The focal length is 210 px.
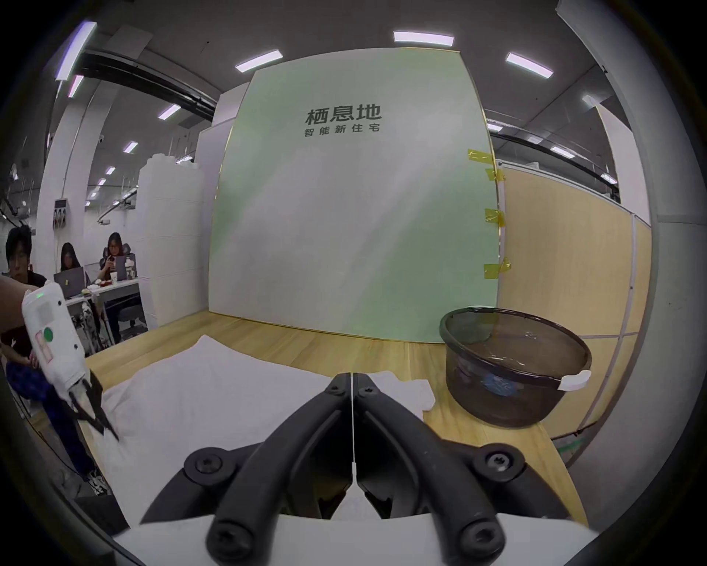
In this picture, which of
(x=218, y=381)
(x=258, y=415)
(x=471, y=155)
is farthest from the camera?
(x=471, y=155)

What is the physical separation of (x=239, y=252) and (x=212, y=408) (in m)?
0.544

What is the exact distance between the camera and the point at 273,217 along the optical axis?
2.213 ft

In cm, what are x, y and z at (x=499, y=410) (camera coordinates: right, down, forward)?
(26.4, 22.9, 27.3)

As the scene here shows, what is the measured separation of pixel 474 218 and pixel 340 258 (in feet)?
1.635

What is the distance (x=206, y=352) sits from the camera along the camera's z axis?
1.610 ft

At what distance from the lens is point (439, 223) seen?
0.651 metres

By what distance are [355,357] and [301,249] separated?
0.383 m

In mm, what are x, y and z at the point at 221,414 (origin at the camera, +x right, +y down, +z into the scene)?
(-248, 245, 292)

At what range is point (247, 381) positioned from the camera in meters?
0.407

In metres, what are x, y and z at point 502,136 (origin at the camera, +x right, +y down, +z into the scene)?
(3.865, -3.811, 3.621)

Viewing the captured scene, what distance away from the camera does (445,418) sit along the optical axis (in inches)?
12.87

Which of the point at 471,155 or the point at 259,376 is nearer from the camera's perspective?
the point at 259,376

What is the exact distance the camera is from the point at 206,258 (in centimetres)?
69.8

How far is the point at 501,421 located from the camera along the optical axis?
0.278 meters

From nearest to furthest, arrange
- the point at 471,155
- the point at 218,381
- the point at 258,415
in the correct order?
the point at 258,415, the point at 218,381, the point at 471,155

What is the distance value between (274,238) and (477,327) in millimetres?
713

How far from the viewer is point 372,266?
26.37 inches

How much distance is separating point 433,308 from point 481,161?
1.972 feet

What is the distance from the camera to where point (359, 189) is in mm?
657

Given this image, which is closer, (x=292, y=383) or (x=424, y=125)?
(x=292, y=383)

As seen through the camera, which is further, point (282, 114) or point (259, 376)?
point (282, 114)

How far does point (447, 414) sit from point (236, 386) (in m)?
0.450
